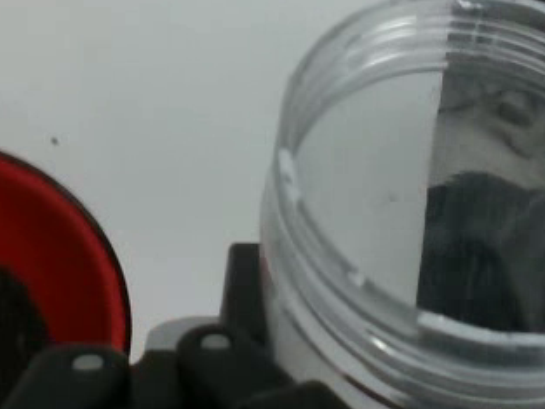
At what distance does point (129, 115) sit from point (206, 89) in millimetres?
43

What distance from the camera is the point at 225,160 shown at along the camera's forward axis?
0.521 metres

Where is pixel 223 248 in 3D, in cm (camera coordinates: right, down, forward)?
(-2.3, 2.1, 50.3)

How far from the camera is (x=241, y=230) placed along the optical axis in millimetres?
509

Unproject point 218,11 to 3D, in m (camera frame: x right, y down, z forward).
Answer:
(-0.028, -0.102, 0.552)

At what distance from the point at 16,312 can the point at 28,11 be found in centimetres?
16.1

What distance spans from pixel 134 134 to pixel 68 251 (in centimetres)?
9.6

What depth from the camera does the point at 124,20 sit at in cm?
53.5

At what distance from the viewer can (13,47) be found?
1.680 feet

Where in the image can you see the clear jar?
[484, 227]

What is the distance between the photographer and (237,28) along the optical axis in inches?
21.71

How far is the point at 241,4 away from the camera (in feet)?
1.831

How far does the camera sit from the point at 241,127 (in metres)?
0.530

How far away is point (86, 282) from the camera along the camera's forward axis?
0.431m
